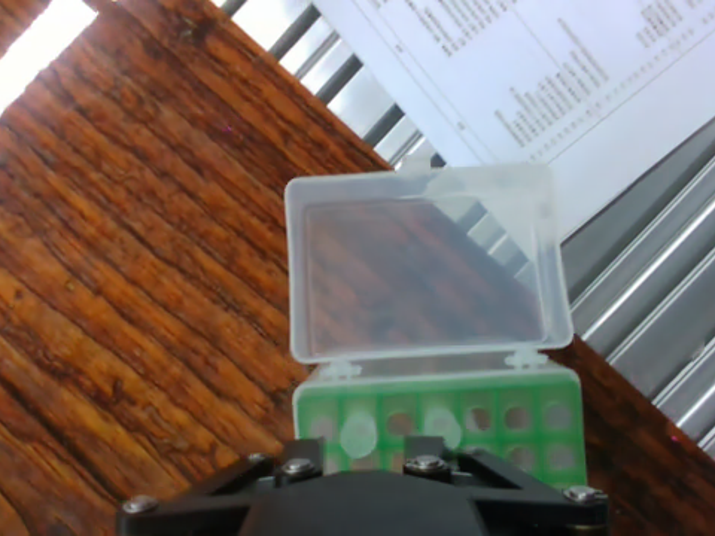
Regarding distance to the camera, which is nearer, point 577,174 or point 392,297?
point 392,297

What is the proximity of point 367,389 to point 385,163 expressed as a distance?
0.174 meters

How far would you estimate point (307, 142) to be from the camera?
422 millimetres

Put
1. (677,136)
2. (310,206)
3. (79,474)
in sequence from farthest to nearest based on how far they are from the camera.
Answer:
(79,474)
(677,136)
(310,206)

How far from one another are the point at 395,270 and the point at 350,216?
3.4 centimetres

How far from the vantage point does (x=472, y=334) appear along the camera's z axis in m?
0.318

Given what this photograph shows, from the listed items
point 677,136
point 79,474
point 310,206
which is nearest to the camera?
point 310,206

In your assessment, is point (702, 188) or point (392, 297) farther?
point (702, 188)

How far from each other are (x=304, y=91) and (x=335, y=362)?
192 mm

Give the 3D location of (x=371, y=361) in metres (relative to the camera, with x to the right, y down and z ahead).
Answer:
(0.007, 0.043, 0.314)

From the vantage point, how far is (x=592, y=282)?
16.49 inches

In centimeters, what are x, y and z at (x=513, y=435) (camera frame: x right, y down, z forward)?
(6.7, 7.2, 28.7)

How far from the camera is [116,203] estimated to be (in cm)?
42.8

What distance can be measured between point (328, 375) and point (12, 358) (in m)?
0.243

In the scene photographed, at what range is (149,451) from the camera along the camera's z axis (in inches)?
17.05

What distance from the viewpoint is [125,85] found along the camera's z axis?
42.5cm

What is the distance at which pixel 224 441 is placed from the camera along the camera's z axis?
431 millimetres

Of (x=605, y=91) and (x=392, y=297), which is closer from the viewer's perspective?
(x=392, y=297)

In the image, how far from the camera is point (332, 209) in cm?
32.2

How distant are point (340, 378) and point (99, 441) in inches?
8.39

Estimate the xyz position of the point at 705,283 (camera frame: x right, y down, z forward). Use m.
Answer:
(0.217, 0.010, 0.416)

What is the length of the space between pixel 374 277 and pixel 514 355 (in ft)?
0.245

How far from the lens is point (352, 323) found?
0.317 metres
